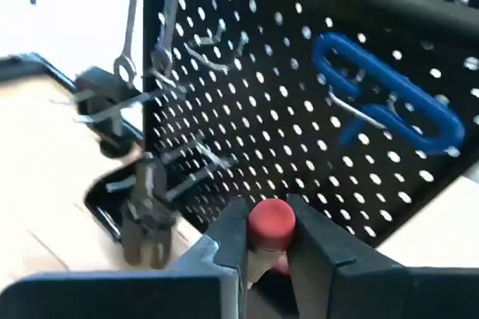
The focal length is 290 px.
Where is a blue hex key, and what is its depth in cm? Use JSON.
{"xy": [435, 111], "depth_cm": 15.2}
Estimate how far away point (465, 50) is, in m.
0.16
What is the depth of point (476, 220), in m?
0.69
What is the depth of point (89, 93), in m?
0.27
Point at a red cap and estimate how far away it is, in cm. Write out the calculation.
Pixel: (271, 216)
Opposite edges: (271, 198), (271, 249)
Span in the image = 249 - 198 = 51 px
Actual span ≈ 1.5 cm
Depth = focal length × actual span / span in the image = 290 × 1.5 / 51 = 8.5 cm
